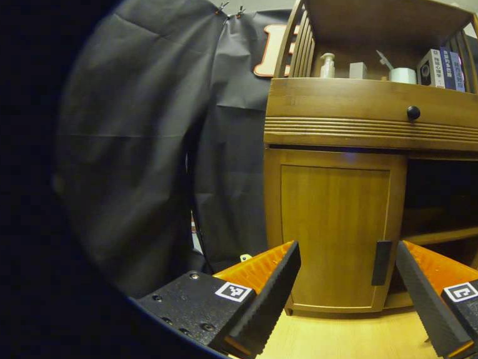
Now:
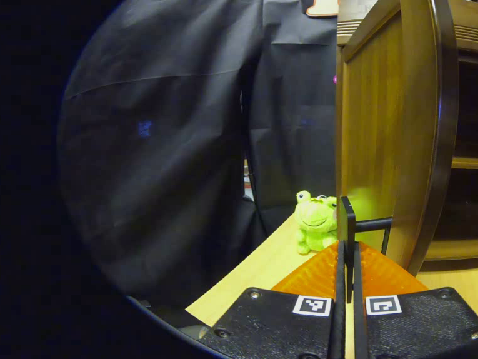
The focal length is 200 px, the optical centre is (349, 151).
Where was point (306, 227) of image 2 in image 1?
hidden
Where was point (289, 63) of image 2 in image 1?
[232, 128]
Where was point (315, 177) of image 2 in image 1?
[257, 239]
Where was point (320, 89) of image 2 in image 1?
[259, 156]
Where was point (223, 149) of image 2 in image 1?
[173, 211]
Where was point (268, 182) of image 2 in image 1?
[214, 240]
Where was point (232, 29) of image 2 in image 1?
[182, 88]
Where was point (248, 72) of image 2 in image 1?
[193, 136]
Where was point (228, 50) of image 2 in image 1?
[177, 112]
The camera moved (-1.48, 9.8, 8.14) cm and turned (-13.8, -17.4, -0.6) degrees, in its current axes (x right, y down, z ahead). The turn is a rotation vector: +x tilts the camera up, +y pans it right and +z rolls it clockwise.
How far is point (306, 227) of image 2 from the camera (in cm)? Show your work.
Match in image 1: hidden, so can't triangulate
Estimated depth ~ 47.3 cm
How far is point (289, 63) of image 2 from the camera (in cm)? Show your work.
Match in image 1: (232, 128)
Lens distortion: too large to triangulate
Estimated depth ~ 66.4 cm
